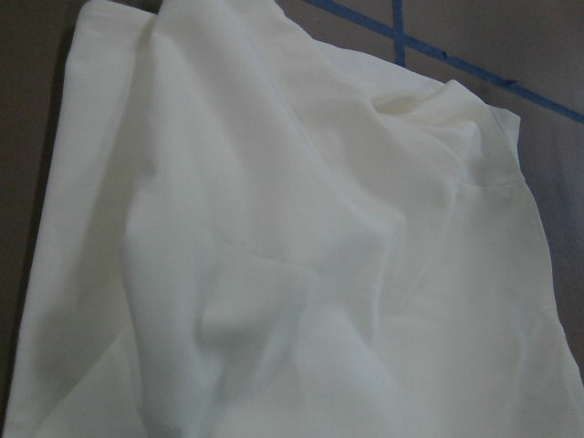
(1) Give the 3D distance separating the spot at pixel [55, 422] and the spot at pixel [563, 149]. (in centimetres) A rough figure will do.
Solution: About 45 centimetres, straight-line.
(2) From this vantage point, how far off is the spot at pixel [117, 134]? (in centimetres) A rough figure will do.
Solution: It's roughly 20 centimetres from the lens.
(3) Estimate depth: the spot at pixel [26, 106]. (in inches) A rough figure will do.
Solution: Around 7 inches.
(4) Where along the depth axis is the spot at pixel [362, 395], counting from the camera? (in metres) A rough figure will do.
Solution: 0.22 metres from the camera.
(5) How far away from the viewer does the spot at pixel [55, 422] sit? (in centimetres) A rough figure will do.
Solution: Approximately 16 centimetres.
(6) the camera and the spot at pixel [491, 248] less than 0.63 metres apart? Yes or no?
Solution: Yes
